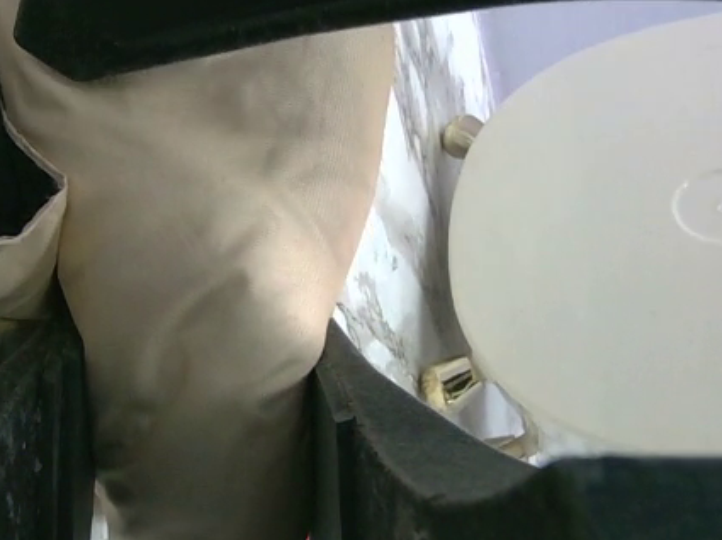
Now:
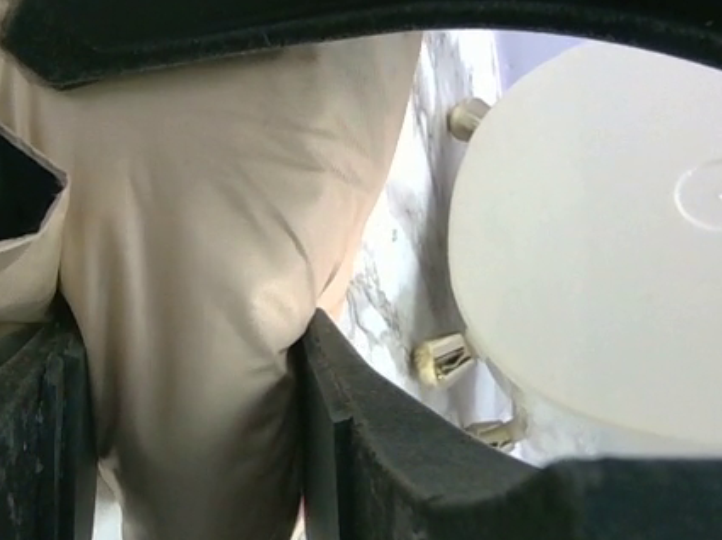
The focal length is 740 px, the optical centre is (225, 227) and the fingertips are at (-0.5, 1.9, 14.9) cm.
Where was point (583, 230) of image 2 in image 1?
[584, 244]
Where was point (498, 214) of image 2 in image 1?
[499, 226]
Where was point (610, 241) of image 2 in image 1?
[611, 255]
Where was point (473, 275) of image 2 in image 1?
[476, 296]
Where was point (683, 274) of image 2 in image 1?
[685, 287]
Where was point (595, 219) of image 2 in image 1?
[595, 233]
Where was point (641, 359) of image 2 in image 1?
[648, 375]
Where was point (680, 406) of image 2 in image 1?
[689, 423]
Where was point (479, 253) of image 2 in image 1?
[481, 273]
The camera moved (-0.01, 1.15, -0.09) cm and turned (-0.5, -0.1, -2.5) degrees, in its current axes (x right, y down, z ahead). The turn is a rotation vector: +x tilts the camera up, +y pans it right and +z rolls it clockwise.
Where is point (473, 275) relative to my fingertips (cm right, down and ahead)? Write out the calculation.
Same point in image 1: (476, 296)
Lens distortion: small
Without the rotation = (476, 296) rotated by (0.5, 0.1, 2.5) degrees = (474, 300)
Shift in y = 300 − 275 = 25 px
Pixels from centre = 300 − 227 = 73 px
Depth = (focal length × move down − pixels from centre × move ahead) ÷ shift = (740 × 1.15 − 73 × (-0.09)) ÷ 25 = (851 − (-6.57)) ÷ 25 = 857.57 ÷ 25 = 34.3 cm
Right of the camera = (x − centre x) × depth ÷ focal length = (473 − 225) × 34.3 ÷ 740 = 11.5 cm
Down from the camera = (y − centre y) × depth ÷ focal length = (275 − 227) × 34.3 ÷ 740 = 2.2 cm
Offset = (right, down, depth) − fingertips = (11.5, 2.2, 34.3) − (-0.5, 1.9, 14.9) = (12.0, 0.3, 19.4) cm
Would closing now pinch that exact spot? no
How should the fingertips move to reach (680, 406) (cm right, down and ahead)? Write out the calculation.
Same point in image 1: (689, 423)
Lens distortion: small
Without the rotation = (689, 423) rotated by (0.5, 0.1, 2.5) degrees = (681, 436)
Shift in y = 436 − 406 = 30 px
Pixels from centre = 436 − 227 = 209 px
Depth = (focal length × move down − pixels from centre × move ahead) ÷ shift = (740 × 1.15 − 209 × (-0.09)) ÷ 30 = (851 − (-18.81)) ÷ 30 = 869.81 ÷ 30 = 29.0 cm
Right of the camera ≈ 18.1 cm
Down from the camera ≈ 7.1 cm
Offset = (right, down, depth) − fingertips = (18.1, 7.1, 29.0) − (-0.5, 1.9, 14.9) = (18.6, 5.2, 14.1) cm
Would closing now pinch that exact spot? no
